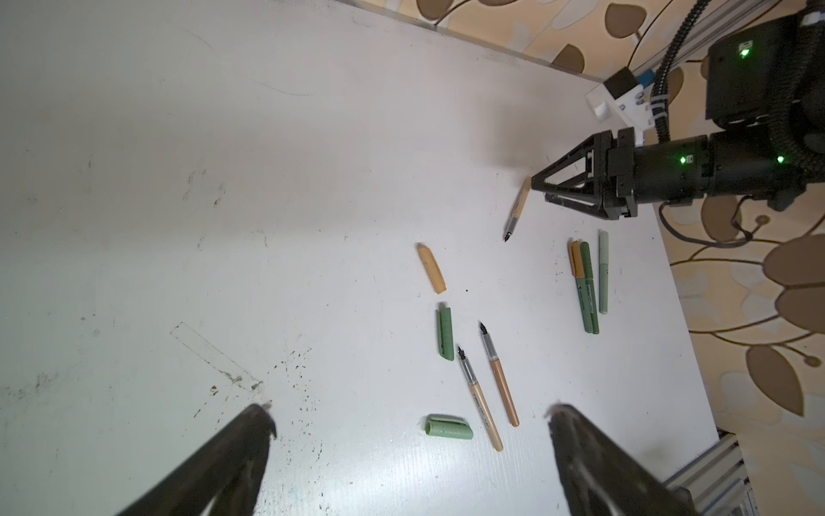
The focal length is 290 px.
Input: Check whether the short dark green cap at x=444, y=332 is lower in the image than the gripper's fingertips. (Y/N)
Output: N
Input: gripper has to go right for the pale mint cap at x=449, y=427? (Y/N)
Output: Y
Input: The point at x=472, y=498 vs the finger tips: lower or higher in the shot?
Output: lower
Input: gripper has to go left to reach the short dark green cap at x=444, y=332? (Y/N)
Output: N
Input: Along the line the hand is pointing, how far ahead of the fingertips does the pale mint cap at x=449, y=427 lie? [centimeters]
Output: approx. 14 cm
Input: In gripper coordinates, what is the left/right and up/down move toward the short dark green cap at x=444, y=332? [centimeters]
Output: right 4 cm; down 14 cm
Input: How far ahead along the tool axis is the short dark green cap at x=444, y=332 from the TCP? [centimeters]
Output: approx. 21 cm
